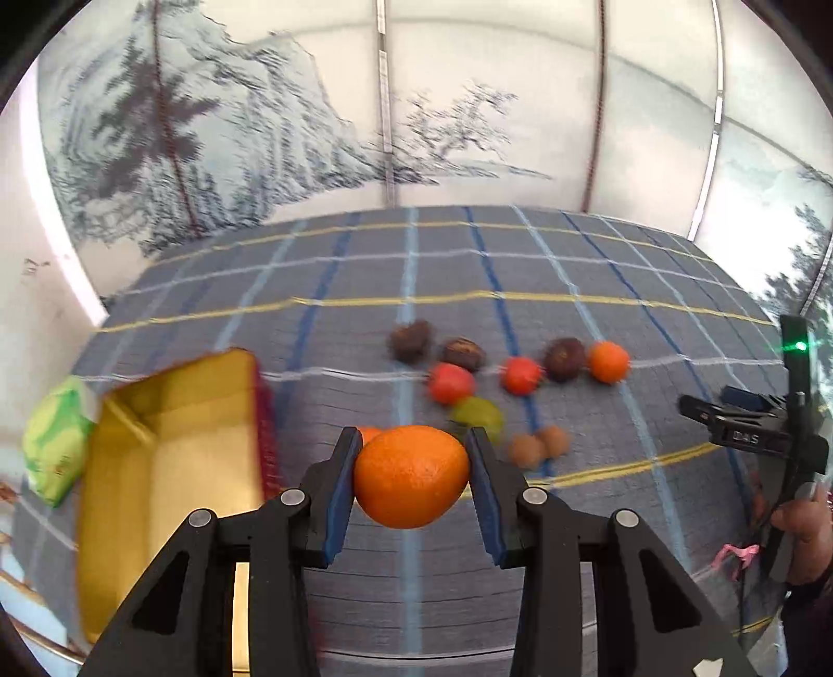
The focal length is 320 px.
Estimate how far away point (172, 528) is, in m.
0.165
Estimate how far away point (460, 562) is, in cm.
16.3
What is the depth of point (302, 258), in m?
0.440
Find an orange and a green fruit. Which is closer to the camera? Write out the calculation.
Orange: at (412, 473), depth ≈ 8.8 cm
Green fruit: at (472, 412), depth ≈ 20.8 cm
Compare the depths: 8.8 < 20.8
Closer to the camera: orange
